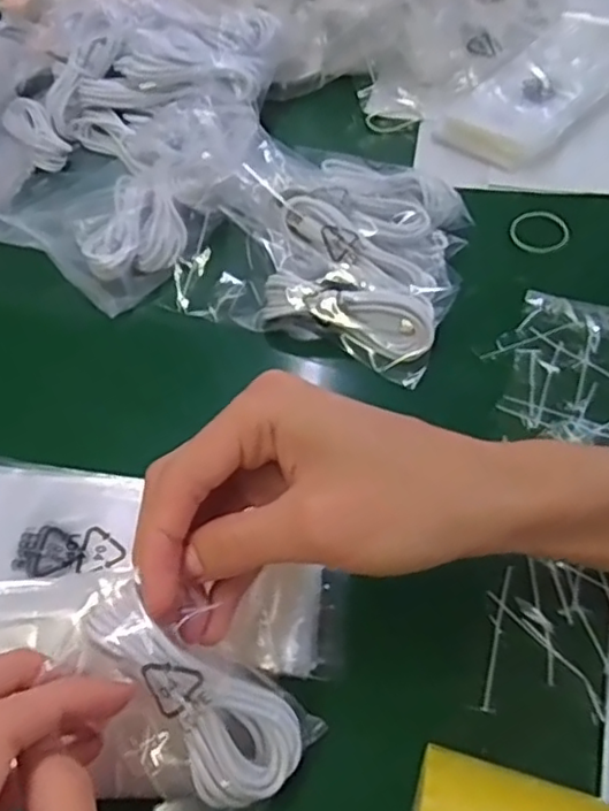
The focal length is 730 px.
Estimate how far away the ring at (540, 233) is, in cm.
45.0
